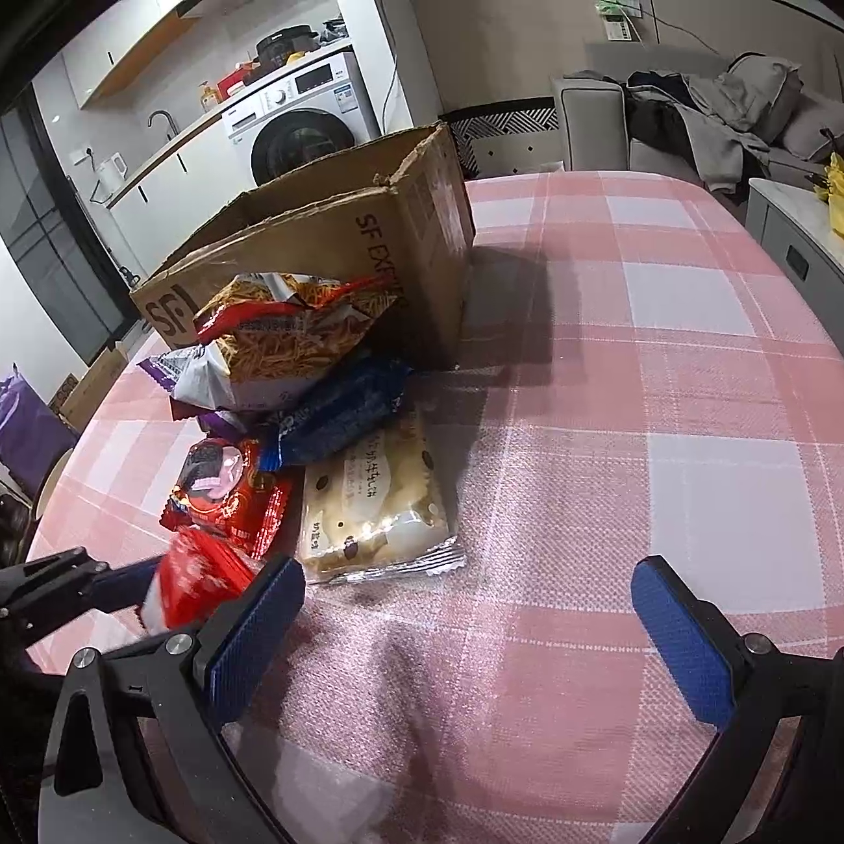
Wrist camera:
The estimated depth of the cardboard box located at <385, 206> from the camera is 6 in.
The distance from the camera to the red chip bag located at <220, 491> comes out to 7 in.
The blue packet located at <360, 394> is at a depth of 7 in.
